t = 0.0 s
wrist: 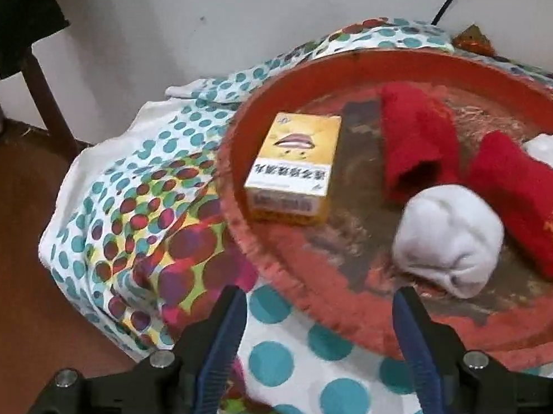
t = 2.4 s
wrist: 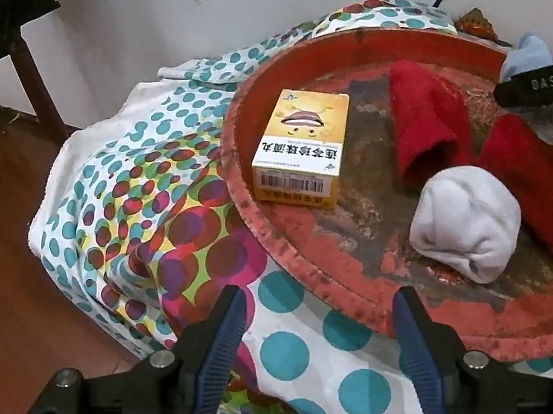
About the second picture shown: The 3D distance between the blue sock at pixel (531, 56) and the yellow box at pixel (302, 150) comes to 195 millimeters.
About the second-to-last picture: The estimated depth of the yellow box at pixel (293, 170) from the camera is 215 millimeters.
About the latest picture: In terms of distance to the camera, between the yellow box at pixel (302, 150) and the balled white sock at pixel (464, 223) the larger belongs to the yellow box.
